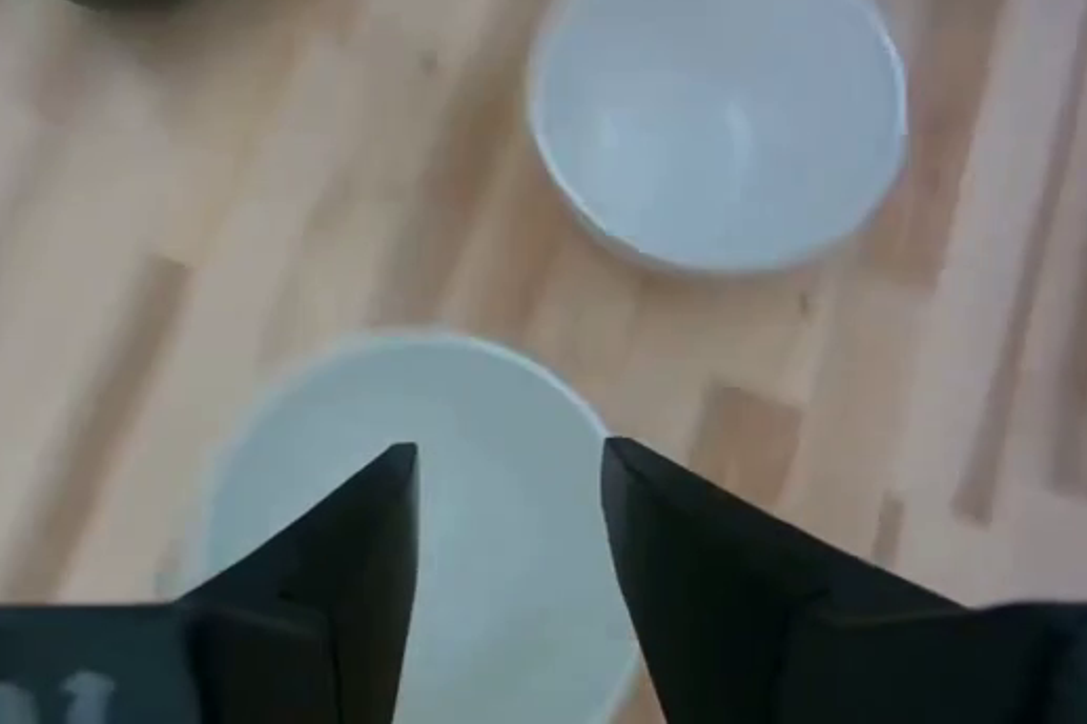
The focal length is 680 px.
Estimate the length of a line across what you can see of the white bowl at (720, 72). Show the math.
Physical size ≈ 16.3 cm
Edges: (530, 119), (905, 119)
Size in pixels = 905 − 530 = 375 px
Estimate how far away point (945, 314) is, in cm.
32.2
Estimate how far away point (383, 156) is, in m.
0.36
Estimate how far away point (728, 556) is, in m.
0.07
